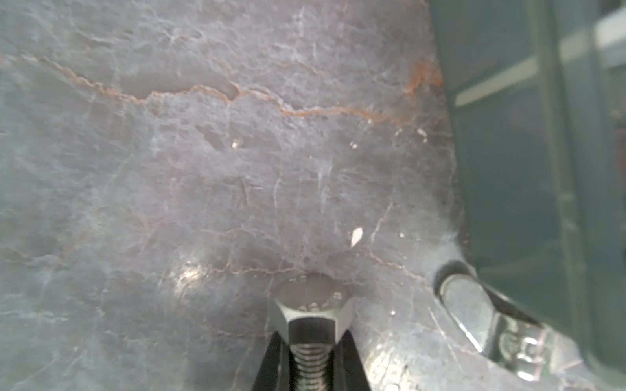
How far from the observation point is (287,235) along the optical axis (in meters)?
0.096

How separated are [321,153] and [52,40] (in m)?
0.097

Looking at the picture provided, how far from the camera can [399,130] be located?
96 millimetres

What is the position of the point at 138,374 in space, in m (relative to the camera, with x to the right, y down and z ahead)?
(-0.064, 0.061, 0.095)

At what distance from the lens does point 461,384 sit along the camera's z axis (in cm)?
10.4

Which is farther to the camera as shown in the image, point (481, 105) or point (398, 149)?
point (398, 149)

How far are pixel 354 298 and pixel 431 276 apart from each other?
3.1 cm

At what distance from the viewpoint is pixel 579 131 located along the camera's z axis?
0.050 metres

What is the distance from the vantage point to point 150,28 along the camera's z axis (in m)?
0.089

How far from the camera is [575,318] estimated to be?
0.057 m

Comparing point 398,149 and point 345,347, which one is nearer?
point 345,347

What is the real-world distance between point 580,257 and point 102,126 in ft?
0.445

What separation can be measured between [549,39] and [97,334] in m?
0.150

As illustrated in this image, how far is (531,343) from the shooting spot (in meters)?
0.088

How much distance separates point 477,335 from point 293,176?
0.086 meters

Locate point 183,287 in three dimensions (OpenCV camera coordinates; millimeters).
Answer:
(-47, 31, 94)

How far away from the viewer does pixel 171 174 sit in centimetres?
9.2

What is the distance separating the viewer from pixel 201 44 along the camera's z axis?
9.0 centimetres

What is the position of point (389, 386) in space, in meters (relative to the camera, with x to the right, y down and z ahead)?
(0.030, 0.069, 0.102)

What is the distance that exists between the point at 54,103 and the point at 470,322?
6.40 inches
